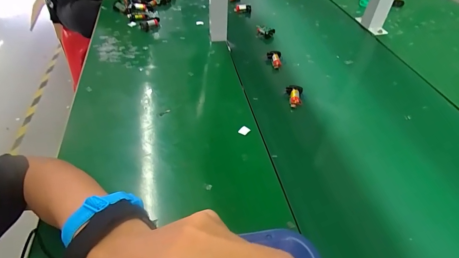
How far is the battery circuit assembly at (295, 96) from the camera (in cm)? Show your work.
Edge pixels: (293, 85), (293, 108)
Physical size ≈ 4.8 cm
Apparent size = 108 - 85 = 23 px
Focal length ≈ 280 px
Distance from the camera = focal length · physical size / apparent size = 280 · 4.8 / 23 = 58.4 cm
